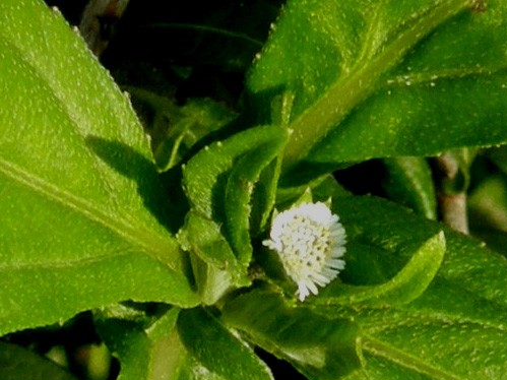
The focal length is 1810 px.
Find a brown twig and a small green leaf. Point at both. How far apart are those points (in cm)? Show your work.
Brown twig: at (451, 197), depth ≈ 19.3 cm
Small green leaf: at (228, 205), depth ≈ 13.8 cm
Gap in the image plane ≈ 2.2 cm
Depth gap = 19.3 - 13.8 = 5.5 cm
Straight-line distance = √(gap in the image plane² + depth gap²) = √(2.2² + 5.5²) = 5.9 cm
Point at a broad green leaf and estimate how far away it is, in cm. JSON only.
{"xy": [454, 278], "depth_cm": 14.5}
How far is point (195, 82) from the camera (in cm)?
18.4
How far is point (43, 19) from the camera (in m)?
0.141
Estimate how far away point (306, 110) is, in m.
0.149
